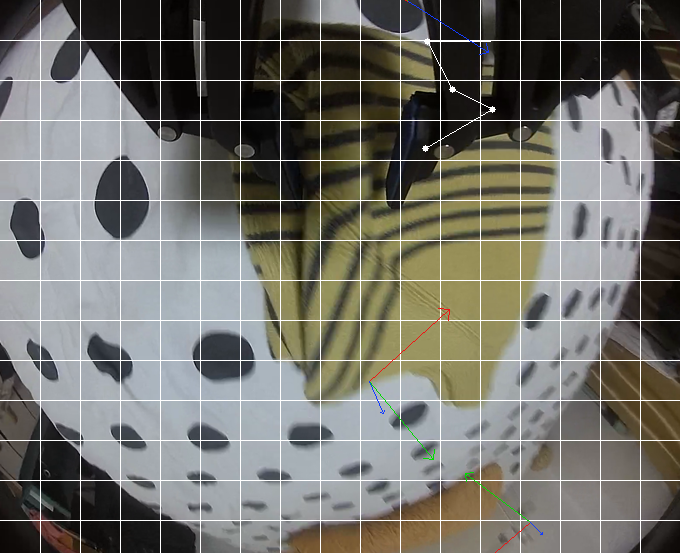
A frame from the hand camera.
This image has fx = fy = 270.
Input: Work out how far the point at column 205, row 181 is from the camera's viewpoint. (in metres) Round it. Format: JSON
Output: {"result_m": 0.17}
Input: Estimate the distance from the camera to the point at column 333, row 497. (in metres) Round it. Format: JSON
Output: {"result_m": 0.47}
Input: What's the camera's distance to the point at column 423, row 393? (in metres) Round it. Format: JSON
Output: {"result_m": 0.35}
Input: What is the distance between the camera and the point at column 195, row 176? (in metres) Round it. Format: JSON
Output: {"result_m": 0.16}
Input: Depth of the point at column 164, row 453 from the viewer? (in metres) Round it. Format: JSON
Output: {"result_m": 0.28}
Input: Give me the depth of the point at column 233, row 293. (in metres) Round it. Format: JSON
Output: {"result_m": 0.21}
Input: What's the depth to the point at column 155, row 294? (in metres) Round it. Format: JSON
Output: {"result_m": 0.19}
